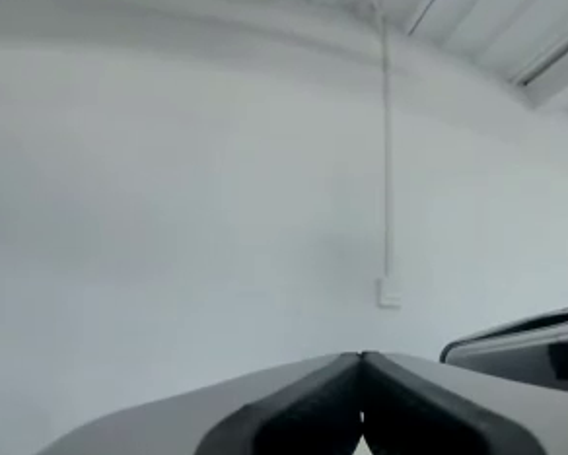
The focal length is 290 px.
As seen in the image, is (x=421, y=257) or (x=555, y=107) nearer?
(x=421, y=257)

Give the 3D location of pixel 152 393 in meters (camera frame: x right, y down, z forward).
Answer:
(-0.363, 0.431, 0.728)

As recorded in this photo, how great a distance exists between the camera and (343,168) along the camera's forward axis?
0.98m

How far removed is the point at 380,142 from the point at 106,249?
37.94 inches

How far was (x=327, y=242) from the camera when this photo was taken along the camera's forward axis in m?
0.90

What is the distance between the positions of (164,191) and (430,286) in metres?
0.90

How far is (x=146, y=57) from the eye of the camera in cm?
99.9

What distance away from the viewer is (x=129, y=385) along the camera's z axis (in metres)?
0.73

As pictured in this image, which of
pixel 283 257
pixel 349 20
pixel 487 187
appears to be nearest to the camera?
pixel 283 257

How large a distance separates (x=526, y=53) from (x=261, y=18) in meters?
1.43

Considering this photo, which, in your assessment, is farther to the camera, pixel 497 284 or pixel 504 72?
pixel 504 72

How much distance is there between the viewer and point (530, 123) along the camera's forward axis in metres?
1.25

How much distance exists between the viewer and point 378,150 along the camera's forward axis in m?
1.02

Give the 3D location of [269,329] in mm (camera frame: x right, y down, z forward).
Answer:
(-47, 283, 811)

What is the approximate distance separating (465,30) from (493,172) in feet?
2.56

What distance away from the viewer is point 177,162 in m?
0.91

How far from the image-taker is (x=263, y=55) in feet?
3.51

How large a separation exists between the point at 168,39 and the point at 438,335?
1.47m

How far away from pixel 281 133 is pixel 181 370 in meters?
0.78

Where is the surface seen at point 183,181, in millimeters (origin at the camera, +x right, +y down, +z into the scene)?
(-304, -135, 897)

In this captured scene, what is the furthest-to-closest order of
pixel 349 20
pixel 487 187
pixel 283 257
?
1. pixel 349 20
2. pixel 487 187
3. pixel 283 257

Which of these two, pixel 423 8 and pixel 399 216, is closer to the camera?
pixel 399 216

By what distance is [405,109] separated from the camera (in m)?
1.10
